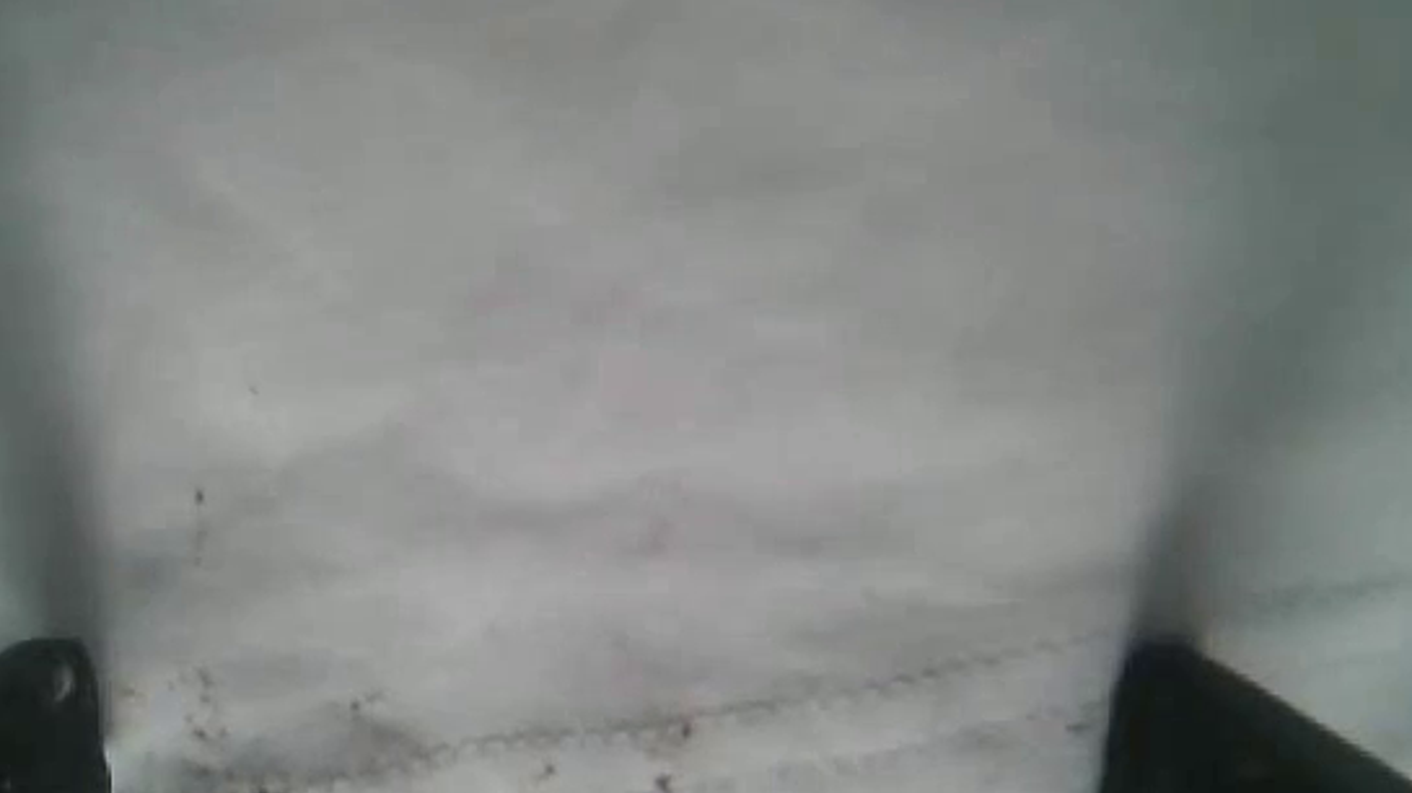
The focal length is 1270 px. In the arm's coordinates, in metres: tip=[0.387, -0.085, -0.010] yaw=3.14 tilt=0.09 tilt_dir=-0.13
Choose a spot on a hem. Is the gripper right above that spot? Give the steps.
Hem: pixel (563, 773)
Spot straight below the gripper: (606, 700)
Gap right in the picture ≈ -0.004 m
Gap up in the picture ≈ -0.009 m
Picture right, in the arm's axes = (cos(yaw), sin(yaw)) = (cos(3.14), sin(3.14)) = (-1.000, 0.002)
Picture up, in the arm's axes = (-sin(yaw), cos(yaw)) = (-0.002, -1.000)
Move = gap right · picture right + gap up · picture up = -0.004 · (-1.000, 0.002) + (-0.009) · (-0.002, -1.000) = (0.004, 0.009) m
Target = tip + move = (0.387, -0.085) + (0.004, 0.009) = (0.391, -0.076) m
Length of the move = √(0.004² + 0.009²) = 0.010 m
Lined up (within 0.02 m)? 0.010 < 0.02, so yes
